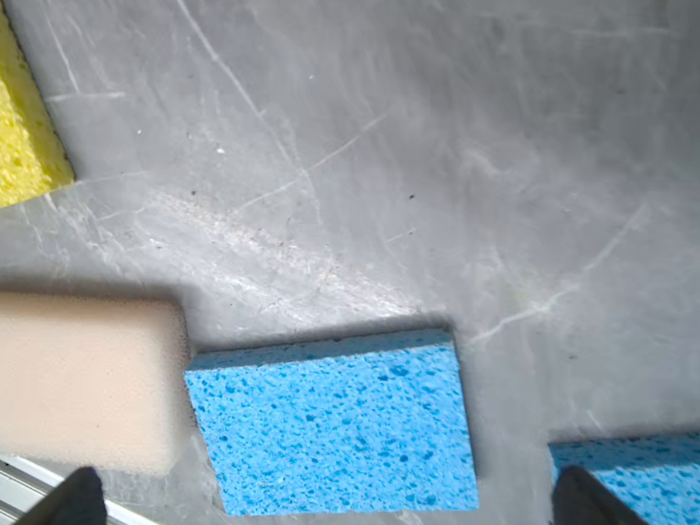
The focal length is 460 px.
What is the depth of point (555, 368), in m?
0.193
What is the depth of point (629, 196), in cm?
16.9
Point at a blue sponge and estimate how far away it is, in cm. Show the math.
Pixel: (331, 424)
Edge pixels: (206, 442), (466, 418)
Size in the image = sqrt((466 - 206)^2 + (442 - 418)^2) = 261 px
Real size ≈ 12.0 cm
Depth = focal length * real size / size in the image = 460 * 12.0 / 261 = 21.1 cm
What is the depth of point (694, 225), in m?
0.168
